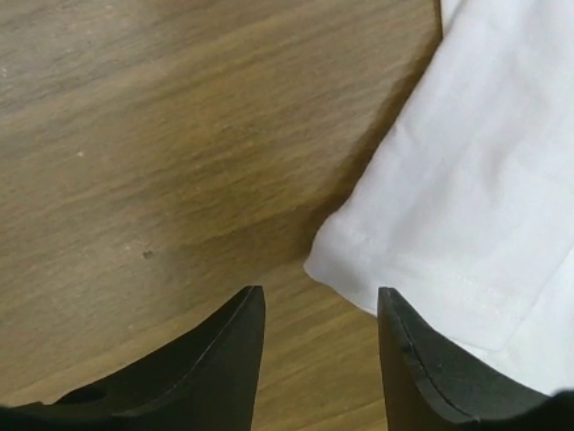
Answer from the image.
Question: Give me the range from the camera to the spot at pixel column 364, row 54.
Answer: Roughly 15.2 cm

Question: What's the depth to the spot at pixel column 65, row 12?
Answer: Roughly 13.8 cm

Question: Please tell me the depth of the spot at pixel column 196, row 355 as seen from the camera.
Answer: Roughly 9.4 cm

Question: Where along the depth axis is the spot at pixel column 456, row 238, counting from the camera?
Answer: Roughly 17.3 cm

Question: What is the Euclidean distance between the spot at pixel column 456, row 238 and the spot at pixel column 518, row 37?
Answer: Roughly 6.7 cm

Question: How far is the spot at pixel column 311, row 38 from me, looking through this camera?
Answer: Roughly 14.8 cm

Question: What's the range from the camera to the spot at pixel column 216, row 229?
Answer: Roughly 16.6 cm

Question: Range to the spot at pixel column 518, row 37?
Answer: Roughly 15.1 cm

